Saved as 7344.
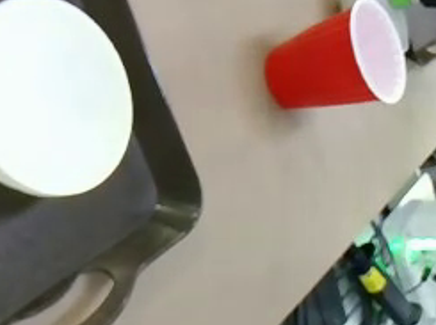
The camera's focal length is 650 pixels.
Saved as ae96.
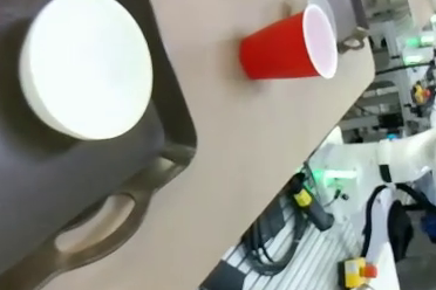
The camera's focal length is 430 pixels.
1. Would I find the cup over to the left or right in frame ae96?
right
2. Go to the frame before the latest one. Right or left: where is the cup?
right
